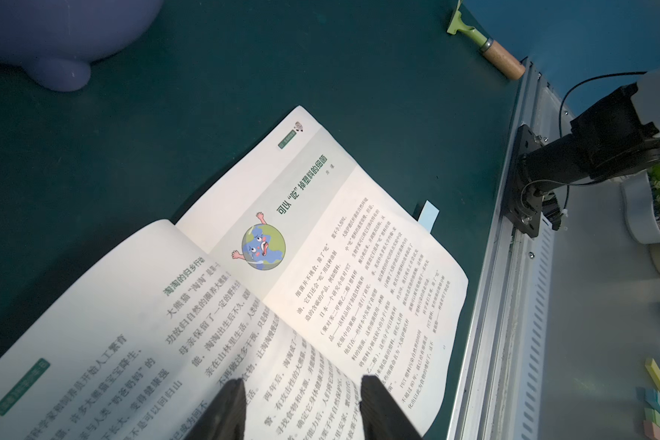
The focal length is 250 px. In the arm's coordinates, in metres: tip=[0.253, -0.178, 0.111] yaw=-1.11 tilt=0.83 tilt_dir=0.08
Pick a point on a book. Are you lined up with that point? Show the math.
Book: pixel (297, 288)
Where the gripper would land if lowered straight down: (267, 347)
Gap right in the image ≈ 0.030 m
Gap up in the image ≈ 0.033 m
Image right, in the arm's axes = (cos(yaw), sin(yaw)) = (cos(-1.11), sin(-1.11)) = (0.445, -0.896)
Image up, in the arm's axes = (-sin(yaw), cos(yaw)) = (0.896, 0.445)
Move = gap right * image right + gap up * image up = 0.030 * (0.445, -0.896) + 0.033 * (0.896, 0.445) = (0.043, -0.012) m
Target = tip + move = (0.253, -0.178) + (0.043, -0.012) = (0.296, -0.190) m
Distance to move = sqrt(0.043^2 + (-0.012)^2) = 0.045 m
Lined up (within 0.02 m)? 0.045 >= 0.02, so no
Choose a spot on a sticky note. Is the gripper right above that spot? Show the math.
Sticky note: pixel (429, 214)
Where the gripper would land if lowered straight down: (267, 347)
Gap right in the image ≈ 0.189 m
Gap up in the image ≈ 0.114 m
Image right, in the arm's axes = (cos(yaw), sin(yaw)) = (cos(-1.11), sin(-1.11)) = (0.445, -0.896)
Image up, in the arm's axes = (-sin(yaw), cos(yaw)) = (0.896, 0.445)
Move = gap right * image right + gap up * image up = 0.189 * (0.445, -0.896) + 0.114 * (0.896, 0.445) = (0.186, -0.119) m
Target = tip + move = (0.253, -0.178) + (0.186, -0.119) = (0.439, -0.297) m
Distance to move = sqrt(0.186^2 + (-0.119)^2) = 0.221 m
Lined up (within 0.02 m)? 0.221 >= 0.02, so no
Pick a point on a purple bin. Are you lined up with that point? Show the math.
Purple bin: pixel (48, 35)
Where the gripper would land if lowered straight down: (267, 347)
Gap right in the image ≈ -0.129 m
Gap up in the image ≈ 0.152 m
Image right, in the arm's axes = (cos(yaw), sin(yaw)) = (cos(-1.11), sin(-1.11)) = (0.445, -0.896)
Image up, in the arm's axes = (-sin(yaw), cos(yaw)) = (0.896, 0.445)
Move = gap right * image right + gap up * image up = -0.129 * (0.445, -0.896) + 0.152 * (0.896, 0.445) = (0.079, 0.183) m
Target = tip + move = (0.253, -0.178) + (0.079, 0.183) = (0.332, 0.005) m
Distance to move = sqrt(0.079^2 + 0.183^2) = 0.199 m
Lined up (within 0.02 m)? 0.199 >= 0.02, so no
